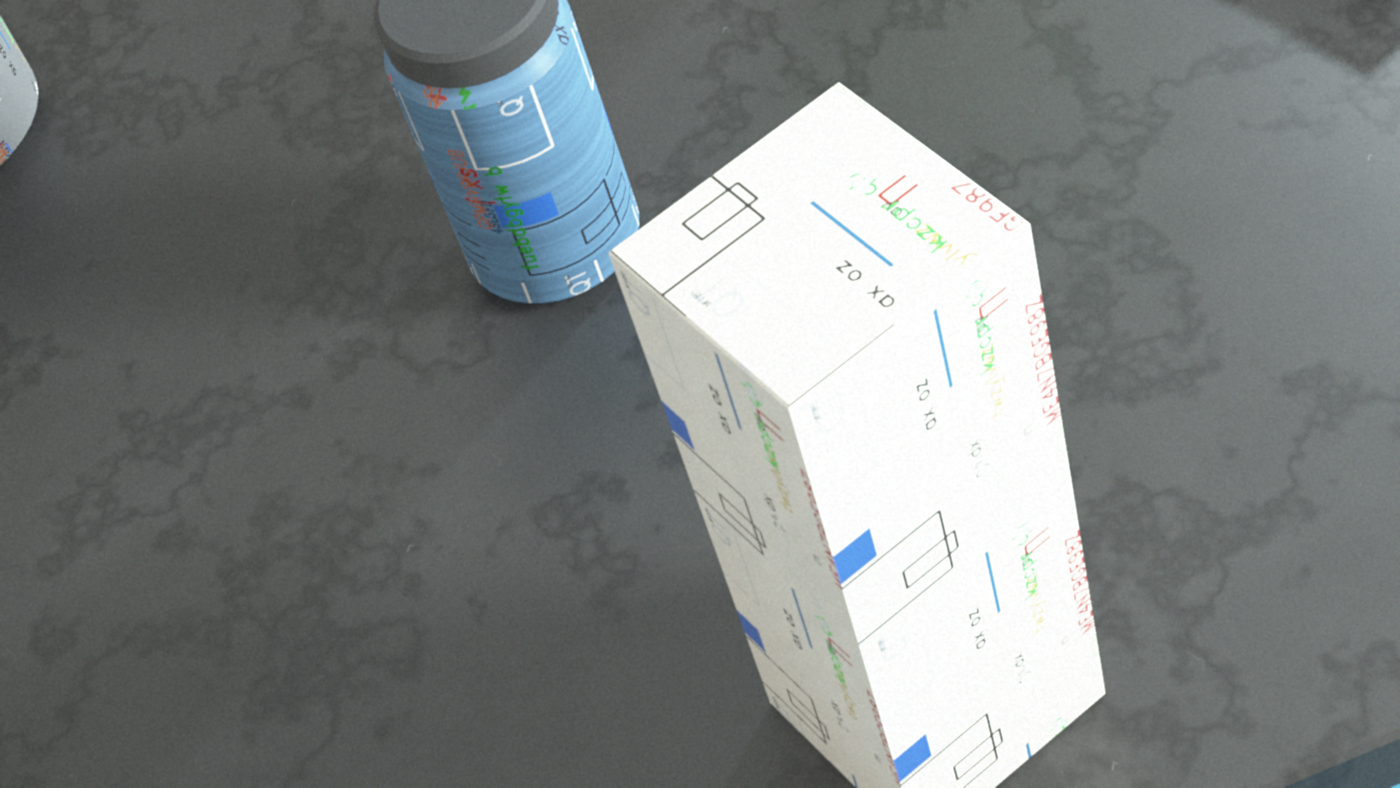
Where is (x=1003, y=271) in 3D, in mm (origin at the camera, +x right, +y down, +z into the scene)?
(68, -28, 580)

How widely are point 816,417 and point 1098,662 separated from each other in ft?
0.628

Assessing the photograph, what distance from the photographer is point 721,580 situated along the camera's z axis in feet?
2.583

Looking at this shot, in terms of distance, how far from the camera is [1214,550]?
0.758 m

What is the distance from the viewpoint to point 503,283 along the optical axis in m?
0.860

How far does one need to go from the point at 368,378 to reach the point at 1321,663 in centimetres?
33.0

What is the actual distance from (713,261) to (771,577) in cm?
10.9

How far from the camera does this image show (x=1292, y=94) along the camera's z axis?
859 millimetres

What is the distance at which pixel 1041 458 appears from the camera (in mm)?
638

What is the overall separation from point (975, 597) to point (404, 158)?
352mm

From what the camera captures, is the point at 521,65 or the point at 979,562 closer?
the point at 979,562

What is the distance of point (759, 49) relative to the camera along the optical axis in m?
0.924

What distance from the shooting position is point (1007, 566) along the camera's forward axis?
658 mm

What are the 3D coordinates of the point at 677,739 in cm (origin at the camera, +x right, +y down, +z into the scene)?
(-0.7, 10.2, 75.6)

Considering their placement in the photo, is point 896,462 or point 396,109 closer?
point 896,462

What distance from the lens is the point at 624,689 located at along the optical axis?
771 mm

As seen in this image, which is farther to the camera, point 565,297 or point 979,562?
point 565,297
